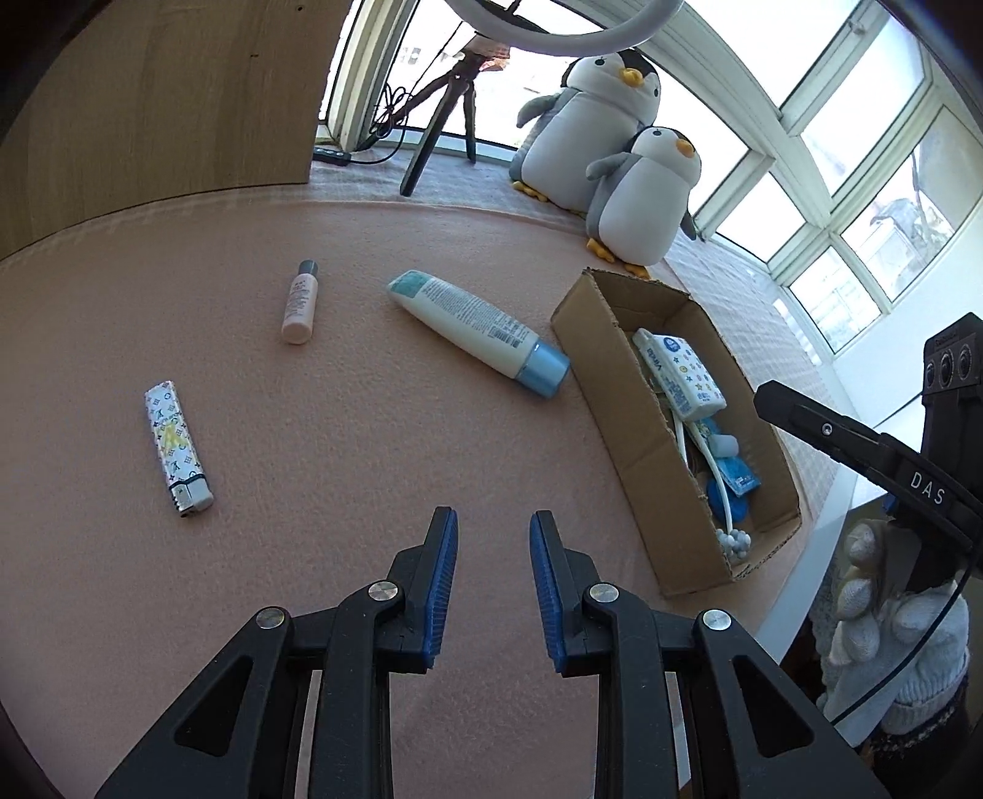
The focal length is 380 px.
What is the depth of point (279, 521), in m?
0.170
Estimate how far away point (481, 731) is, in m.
0.152
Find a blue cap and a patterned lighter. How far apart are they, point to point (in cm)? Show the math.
Blue cap: pixel (544, 369), depth ≈ 26.6 cm
Patterned lighter: pixel (176, 455), depth ≈ 15.0 cm
Offset in the image plane ≈ 21.4 cm
Depth offset = 26.6 − 15.0 = 11.6 cm
Distance = √(offset in the image plane² + depth offset²) = √(21.4² + 11.6²) = 24.3 cm
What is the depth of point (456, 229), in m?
0.369
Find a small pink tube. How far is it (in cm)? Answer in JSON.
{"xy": [300, 302], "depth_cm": 22.2}
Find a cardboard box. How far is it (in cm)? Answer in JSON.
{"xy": [621, 394], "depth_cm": 26.5}
